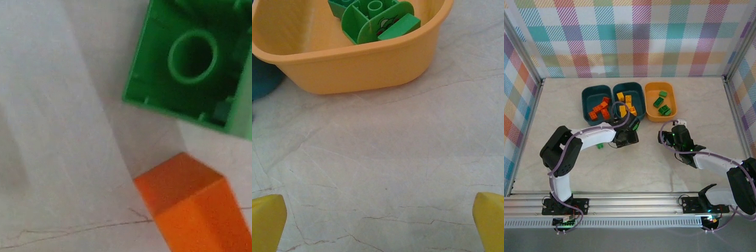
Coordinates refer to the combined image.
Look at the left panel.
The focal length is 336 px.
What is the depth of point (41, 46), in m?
0.091
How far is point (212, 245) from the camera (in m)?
0.080
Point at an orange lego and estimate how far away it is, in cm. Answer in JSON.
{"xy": [199, 232], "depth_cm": 7.8}
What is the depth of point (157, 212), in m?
0.077
